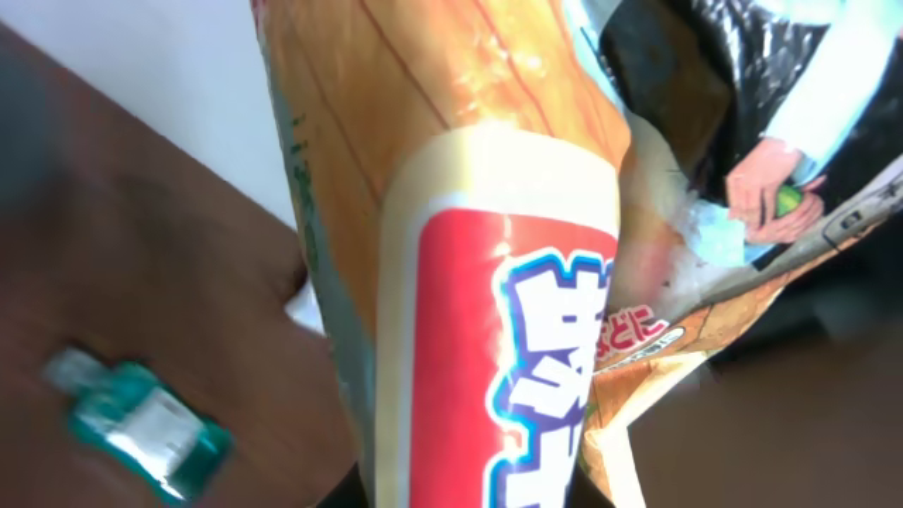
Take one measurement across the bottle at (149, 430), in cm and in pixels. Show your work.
Real size ≈ 18.3 cm
Endpoints: (52, 360), (212, 476)
Size in pixels = √((212 − 52)² + (476 − 360)²) = 198 px
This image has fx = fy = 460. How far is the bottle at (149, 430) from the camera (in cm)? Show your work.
Distance = focal length × real size / size in pixels = 460 × 18.3 / 198 = 42.5 cm
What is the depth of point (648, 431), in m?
1.058
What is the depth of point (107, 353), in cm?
45.4
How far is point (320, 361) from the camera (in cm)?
66.0
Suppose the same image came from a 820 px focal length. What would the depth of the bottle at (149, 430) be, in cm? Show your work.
Distance = focal length × real size / size in pixels = 820 × 18.3 / 198 = 75.8 cm
